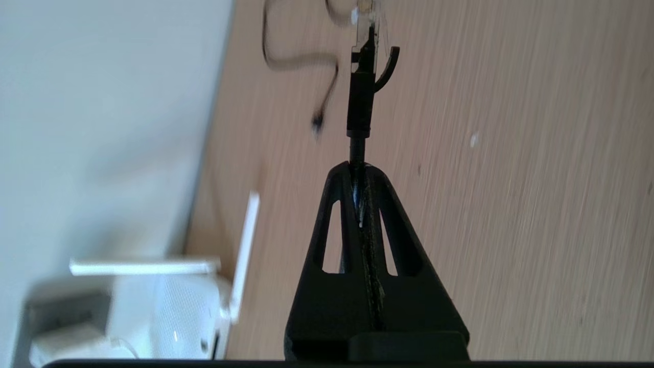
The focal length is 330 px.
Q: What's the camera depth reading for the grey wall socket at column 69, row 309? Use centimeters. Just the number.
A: 39.2
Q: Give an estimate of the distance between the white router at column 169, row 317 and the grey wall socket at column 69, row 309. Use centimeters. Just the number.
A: 14.8
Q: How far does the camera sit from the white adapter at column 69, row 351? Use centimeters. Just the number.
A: 37.8
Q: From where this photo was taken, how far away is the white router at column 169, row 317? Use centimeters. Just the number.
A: 51.5
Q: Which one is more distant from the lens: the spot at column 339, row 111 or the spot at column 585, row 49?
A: spot at column 339, row 111
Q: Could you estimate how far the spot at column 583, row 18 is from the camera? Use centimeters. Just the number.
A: 34.3
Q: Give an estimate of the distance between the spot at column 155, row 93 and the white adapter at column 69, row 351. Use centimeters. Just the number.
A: 32.7
